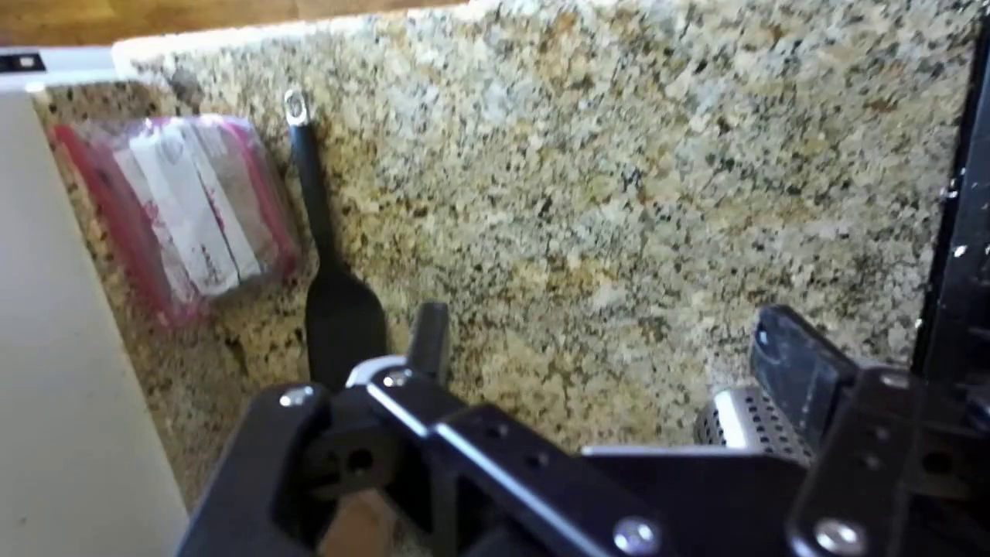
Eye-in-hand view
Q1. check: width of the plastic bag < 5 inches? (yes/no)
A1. no

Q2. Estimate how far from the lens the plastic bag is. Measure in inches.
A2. About 20.7 inches from the camera.

